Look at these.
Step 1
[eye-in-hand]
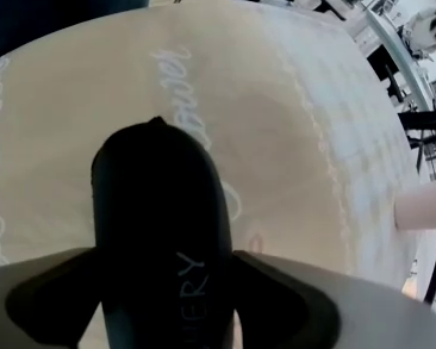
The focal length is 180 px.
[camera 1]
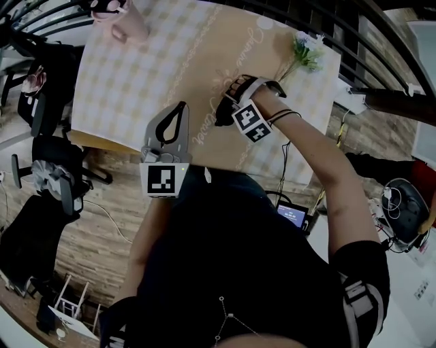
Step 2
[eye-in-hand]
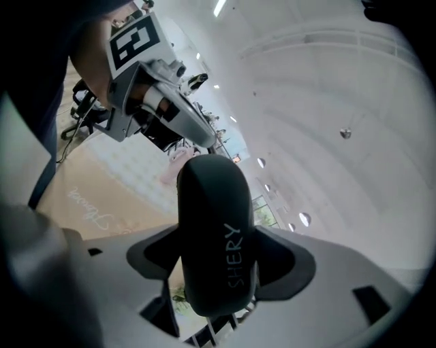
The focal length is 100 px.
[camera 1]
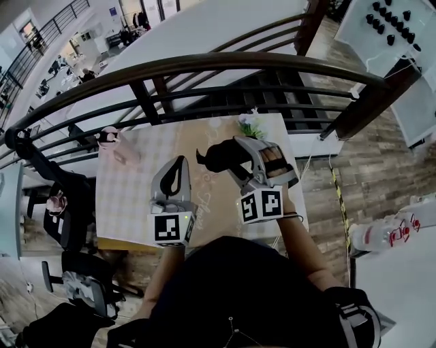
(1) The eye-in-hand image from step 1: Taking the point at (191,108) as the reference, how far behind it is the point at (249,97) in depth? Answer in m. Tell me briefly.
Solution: Roughly 0.027 metres farther from the camera.
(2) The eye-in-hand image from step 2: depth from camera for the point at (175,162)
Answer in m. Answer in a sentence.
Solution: It's about 0.488 metres away.
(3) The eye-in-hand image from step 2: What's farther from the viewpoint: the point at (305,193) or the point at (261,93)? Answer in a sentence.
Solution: The point at (305,193) is the farther one.
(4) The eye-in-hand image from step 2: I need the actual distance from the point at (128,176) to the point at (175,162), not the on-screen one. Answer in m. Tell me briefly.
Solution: Looks like 0.229 metres.
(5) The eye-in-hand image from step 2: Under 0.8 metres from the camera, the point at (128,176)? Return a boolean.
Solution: True
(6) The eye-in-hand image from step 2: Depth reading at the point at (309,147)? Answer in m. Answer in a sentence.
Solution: That's 2.891 metres.
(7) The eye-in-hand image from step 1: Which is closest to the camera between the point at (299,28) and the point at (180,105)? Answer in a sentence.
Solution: I'd say the point at (180,105).
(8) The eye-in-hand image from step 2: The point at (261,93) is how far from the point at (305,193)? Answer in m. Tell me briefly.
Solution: ~5.112 metres
